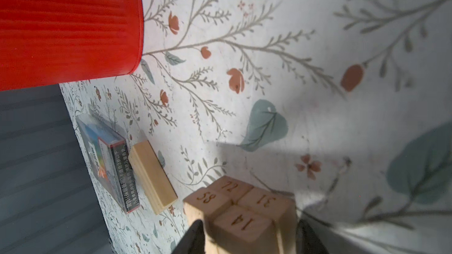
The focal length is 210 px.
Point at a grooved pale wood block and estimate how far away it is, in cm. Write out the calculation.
Pixel: (149, 173)
Opposite edges: (134, 145), (167, 207)
Size in the image = sqrt((167 - 134)**2 + (207 - 145)**2) = 70 px
Actual size ~ 5.9 cm
Distance = focal length * actual size / size in the image = 210 * 5.9 / 70 = 17.7 cm
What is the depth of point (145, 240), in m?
0.298
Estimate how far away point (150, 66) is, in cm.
15.5
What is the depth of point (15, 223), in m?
0.460
